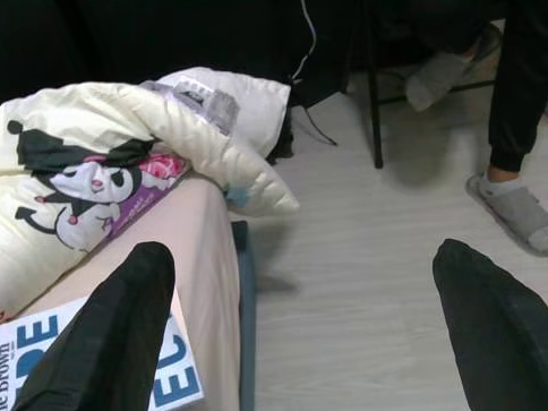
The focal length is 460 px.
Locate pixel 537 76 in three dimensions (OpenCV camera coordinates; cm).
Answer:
(49.9, -24.5, 88.8)

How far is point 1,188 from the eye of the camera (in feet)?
1.657

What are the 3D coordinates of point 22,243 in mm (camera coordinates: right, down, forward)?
(-256, 39, 468)

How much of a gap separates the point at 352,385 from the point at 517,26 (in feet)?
2.347

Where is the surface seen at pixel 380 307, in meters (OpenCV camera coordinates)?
(0.212, 0.202, 0.926)

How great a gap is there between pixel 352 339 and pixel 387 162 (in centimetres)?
53.7

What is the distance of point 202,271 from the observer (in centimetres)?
53.4

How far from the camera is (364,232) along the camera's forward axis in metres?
1.077

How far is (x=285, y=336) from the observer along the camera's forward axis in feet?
2.995

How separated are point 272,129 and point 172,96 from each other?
18.7 cm

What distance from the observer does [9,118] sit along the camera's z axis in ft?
1.880

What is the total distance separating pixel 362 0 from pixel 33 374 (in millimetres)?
1136

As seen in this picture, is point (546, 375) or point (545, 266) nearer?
point (546, 375)

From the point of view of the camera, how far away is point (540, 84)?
2.944 ft

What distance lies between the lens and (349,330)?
2.958 feet

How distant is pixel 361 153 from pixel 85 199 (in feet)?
2.967

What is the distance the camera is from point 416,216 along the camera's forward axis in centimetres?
108.9

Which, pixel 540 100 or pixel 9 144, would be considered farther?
pixel 540 100

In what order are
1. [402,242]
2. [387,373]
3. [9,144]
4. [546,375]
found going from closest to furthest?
1. [546,375]
2. [9,144]
3. [387,373]
4. [402,242]

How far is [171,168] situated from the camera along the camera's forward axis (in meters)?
0.631

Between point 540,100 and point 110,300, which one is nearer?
point 110,300

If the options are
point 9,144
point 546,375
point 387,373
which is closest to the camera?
point 546,375

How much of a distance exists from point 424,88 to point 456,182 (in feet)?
0.799
